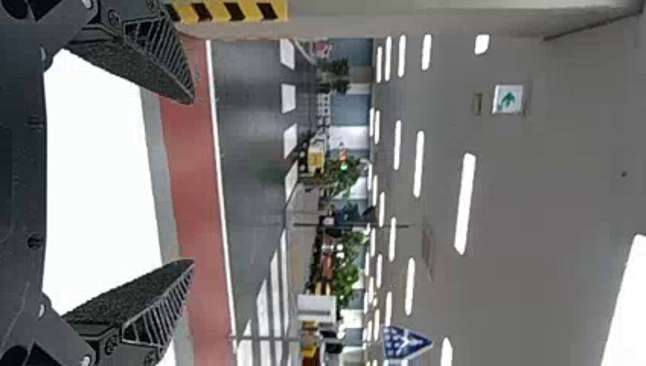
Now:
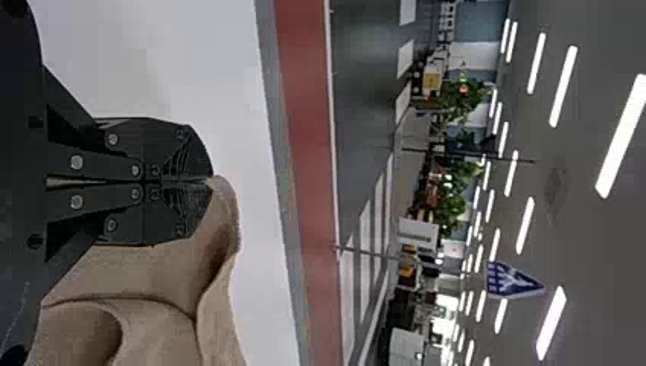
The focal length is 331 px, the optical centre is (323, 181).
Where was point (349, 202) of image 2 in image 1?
[244, 283]
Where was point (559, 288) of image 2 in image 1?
[446, 340]
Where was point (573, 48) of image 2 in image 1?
[421, 132]
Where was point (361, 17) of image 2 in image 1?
[247, 105]
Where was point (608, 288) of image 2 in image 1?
[480, 333]
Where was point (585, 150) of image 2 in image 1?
[443, 214]
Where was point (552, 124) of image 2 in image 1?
[416, 193]
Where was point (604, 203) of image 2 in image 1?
[463, 258]
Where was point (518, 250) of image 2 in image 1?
[408, 311]
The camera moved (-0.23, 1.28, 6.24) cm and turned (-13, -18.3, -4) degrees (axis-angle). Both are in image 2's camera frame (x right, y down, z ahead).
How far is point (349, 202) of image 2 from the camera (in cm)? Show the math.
In image 1: (244, 283)
Lens distortion: small
Corrected for the turn = (244, 283) rotated by (13, 18.3, 4) degrees = (349, 201)
Parallax in y = 201 - 202 = -1 px, too small to triangulate
Depth ≈ 412.2 cm
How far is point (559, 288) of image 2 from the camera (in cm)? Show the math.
In image 1: (446, 340)
Lens distortion: small
Corrected for the turn = (446, 340) rotated by (13, 18.3, 4) degrees = (558, 287)
Parallax in x = 558 - 559 = -1 px, too small to triangulate
Depth ≈ 429.6 cm
